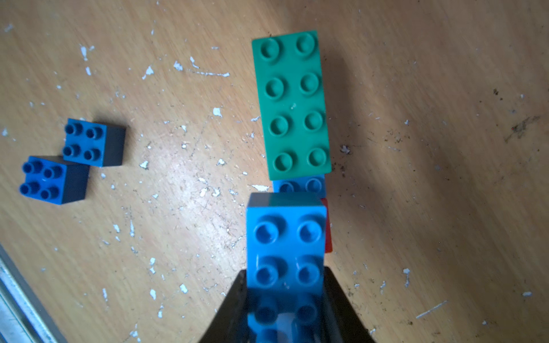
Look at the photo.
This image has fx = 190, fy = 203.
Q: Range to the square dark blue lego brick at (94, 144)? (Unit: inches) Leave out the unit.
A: 6.1
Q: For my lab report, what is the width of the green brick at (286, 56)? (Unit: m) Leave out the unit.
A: 0.032
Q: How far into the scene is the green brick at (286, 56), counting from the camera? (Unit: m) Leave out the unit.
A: 0.093
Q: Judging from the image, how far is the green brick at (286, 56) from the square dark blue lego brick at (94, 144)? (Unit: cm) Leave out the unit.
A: 16.6
